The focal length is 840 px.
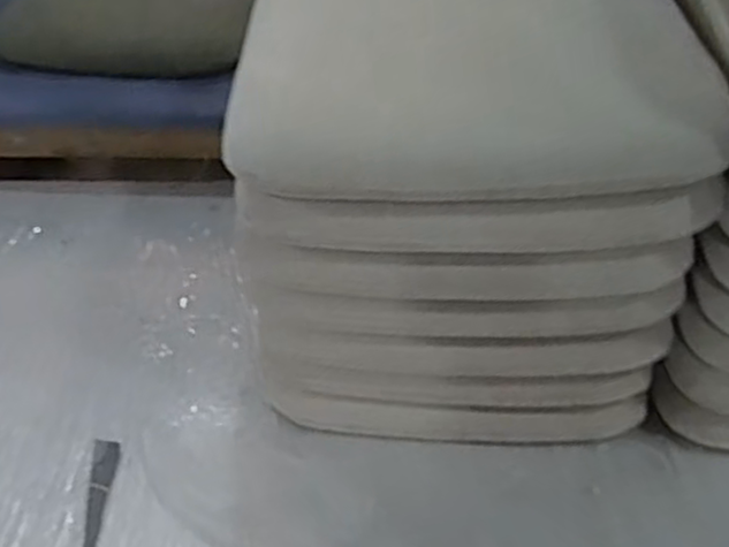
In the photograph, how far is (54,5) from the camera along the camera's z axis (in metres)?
1.371

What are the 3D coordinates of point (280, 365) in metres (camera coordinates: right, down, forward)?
(-0.097, 0.105, 0.961)

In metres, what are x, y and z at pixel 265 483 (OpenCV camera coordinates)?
(-0.114, 0.239, 0.963)

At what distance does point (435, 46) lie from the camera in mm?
783

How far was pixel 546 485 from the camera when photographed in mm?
947

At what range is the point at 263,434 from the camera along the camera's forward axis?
3.303ft

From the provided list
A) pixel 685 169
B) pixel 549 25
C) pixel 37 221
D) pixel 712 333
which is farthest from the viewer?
pixel 37 221

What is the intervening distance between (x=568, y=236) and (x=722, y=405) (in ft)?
1.101

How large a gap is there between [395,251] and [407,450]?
27.6cm

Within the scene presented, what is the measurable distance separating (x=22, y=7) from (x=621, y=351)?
1.092 metres

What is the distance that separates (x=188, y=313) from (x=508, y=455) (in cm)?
46.4

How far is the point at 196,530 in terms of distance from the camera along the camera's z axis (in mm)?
930

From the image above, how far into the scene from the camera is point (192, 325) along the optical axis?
3.709 feet

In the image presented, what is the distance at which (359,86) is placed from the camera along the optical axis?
0.733m

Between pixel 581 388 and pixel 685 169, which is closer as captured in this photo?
pixel 685 169

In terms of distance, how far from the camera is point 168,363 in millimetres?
1088

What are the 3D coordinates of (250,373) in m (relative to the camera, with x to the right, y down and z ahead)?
(-0.148, 0.129, 1.079)

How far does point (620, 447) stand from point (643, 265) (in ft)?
0.903

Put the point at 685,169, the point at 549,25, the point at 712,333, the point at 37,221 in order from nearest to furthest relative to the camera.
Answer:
the point at 685,169, the point at 549,25, the point at 712,333, the point at 37,221

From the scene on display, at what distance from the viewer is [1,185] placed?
135.3cm

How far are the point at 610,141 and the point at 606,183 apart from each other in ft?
0.122

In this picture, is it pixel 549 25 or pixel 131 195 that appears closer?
pixel 549 25

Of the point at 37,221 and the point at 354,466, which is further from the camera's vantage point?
the point at 37,221
